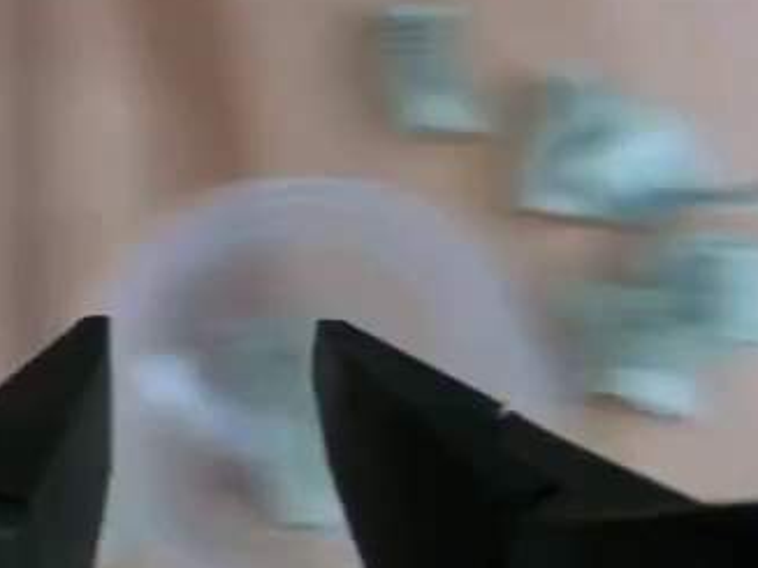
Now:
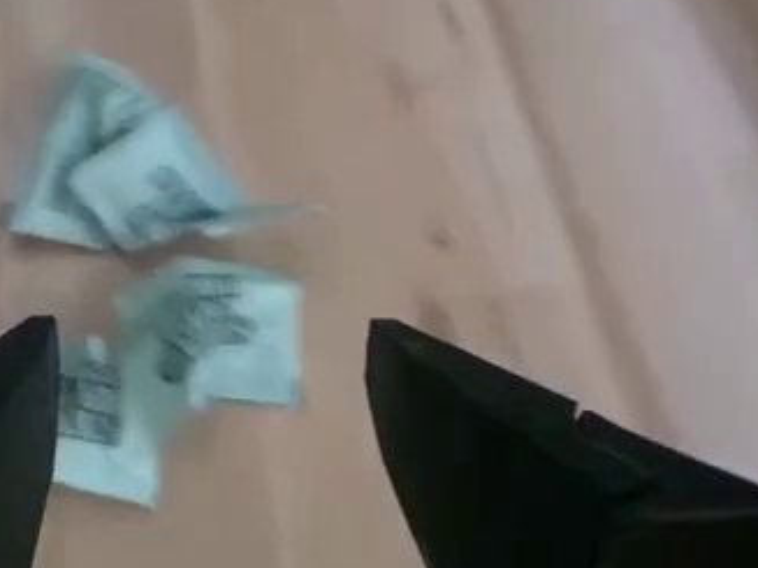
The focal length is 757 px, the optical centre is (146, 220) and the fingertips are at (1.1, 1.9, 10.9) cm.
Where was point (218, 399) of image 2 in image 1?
[731, 340]
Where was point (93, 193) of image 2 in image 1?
[598, 179]
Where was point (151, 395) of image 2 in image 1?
[678, 335]
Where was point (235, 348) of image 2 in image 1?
[736, 301]
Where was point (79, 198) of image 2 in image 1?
[583, 183]
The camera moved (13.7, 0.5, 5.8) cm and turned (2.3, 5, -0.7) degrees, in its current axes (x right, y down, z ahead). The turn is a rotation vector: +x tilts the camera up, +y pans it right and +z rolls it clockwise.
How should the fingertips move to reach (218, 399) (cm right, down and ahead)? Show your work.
Match in image 1: (731, 340)
Lens distortion: small
Without the rotation = (731, 340) rotated by (-2.3, -5, 0.7) degrees = (634, 370)
Shift in x = 634 − 218 = 416 px
Pixels from centre = 634 − 146 = 488 px
Depth = (focal length × move right − pixels from centre × move ahead) / shift = (757 × 13.7 − 488 × 5.8) / 416 = (10370.9 − 2830.4) / 416 = 7540.5 / 416 = 18.1 cm
Right of the camera = (x − centre x) × depth / focal length = (218 − 146) × 18.1 / 757 = 1.7 cm
Down from the camera = (y − centre y) × depth / focal length = (399 − 220) × 18.1 / 757 = 4.3 cm
Offset = (right, down, depth) − fingertips = (1.7, 4.3, 18.1) − (1.1, 1.9, 10.9) = (0.6, 2.4, 7.2) cm
Between the fingers? no
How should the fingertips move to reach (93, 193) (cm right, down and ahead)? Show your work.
Match in image 1: (598, 179)
Lens distortion: small
Without the rotation = (598, 179) rotated by (-2.3, -5, 0.7) degrees = (512, 216)
Shift in x = 512 − 93 = 419 px
Pixels from centre = 512 − 146 = 366 px
Depth = (focal length × move right − pixels from centre × move ahead) / shift = (757 × 13.7 − 366 × 5.8) / 419 = (10370.9 − 2122.8) / 419 = 8248.1 / 419 = 19.7 cm
Right of the camera = (x − centre x) × depth / focal length = (93 − 146) × 19.7 / 757 = -1.4 cm
Down from the camera = (y − centre y) × depth / focal length = (193 − 220) × 19.7 / 757 = -0.7 cm
Offset = (right, down, depth) − fingertips = (-1.4, -0.7, 19.7) − (1.1, 1.9, 10.9) = (-2.5, -2.6, 8.8) cm
Between the fingers? no
